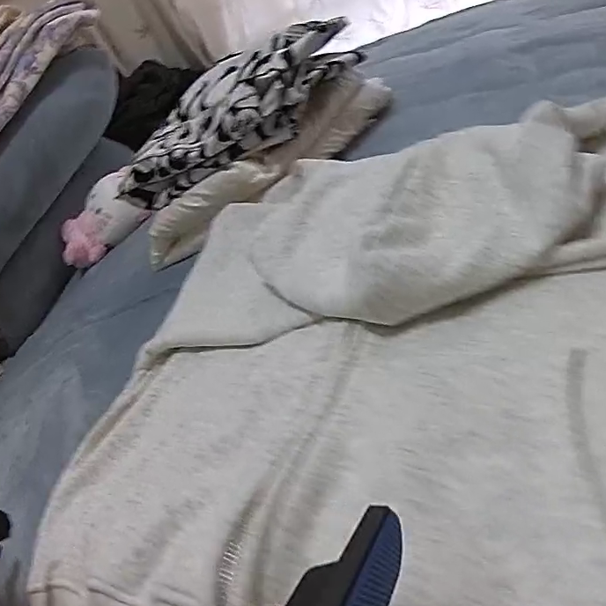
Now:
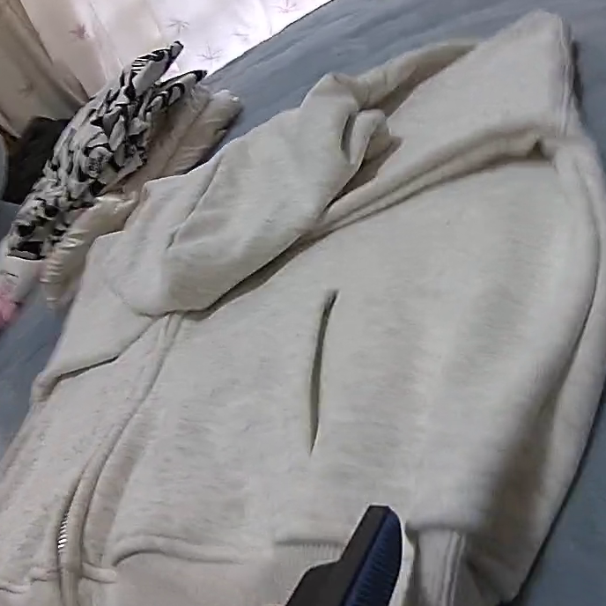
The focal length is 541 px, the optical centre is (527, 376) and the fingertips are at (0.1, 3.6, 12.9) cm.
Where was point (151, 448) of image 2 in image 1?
[352, 485]
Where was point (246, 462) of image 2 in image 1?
[507, 535]
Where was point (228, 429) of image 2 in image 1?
[476, 491]
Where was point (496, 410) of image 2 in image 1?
out of view
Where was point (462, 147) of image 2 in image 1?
out of view
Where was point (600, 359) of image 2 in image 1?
out of view
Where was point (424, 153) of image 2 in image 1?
out of view
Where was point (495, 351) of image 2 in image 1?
out of view
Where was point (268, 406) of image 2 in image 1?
[531, 476]
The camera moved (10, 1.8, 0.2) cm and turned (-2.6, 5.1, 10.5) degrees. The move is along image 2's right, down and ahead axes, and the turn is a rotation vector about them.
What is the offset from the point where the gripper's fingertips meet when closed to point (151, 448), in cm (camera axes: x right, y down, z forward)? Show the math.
Match in image 1: (352, 485)
Lens distortion: too large to triangulate
Depth by eye ~ 22.3 cm
Right of the camera ~ -19.0 cm
Down from the camera ~ 3.6 cm
From the fingertips = (right, down, depth) - fingertips = (-19.0, 3.6, 22.3) - (0.1, 3.6, 12.9) = (-19.1, 0.0, 9.4) cm
Between the fingers? no
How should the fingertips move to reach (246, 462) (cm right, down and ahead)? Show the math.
Match in image 1: (507, 535)
Lens distortion: too large to triangulate
Depth by eye ~ 19.8 cm
Right of the camera ~ -11.5 cm
Down from the camera ~ 3.5 cm
From the fingertips = (right, down, depth) - fingertips = (-11.5, 3.5, 19.8) - (0.1, 3.6, 12.9) = (-11.6, -0.1, 6.9) cm
Between the fingers? no
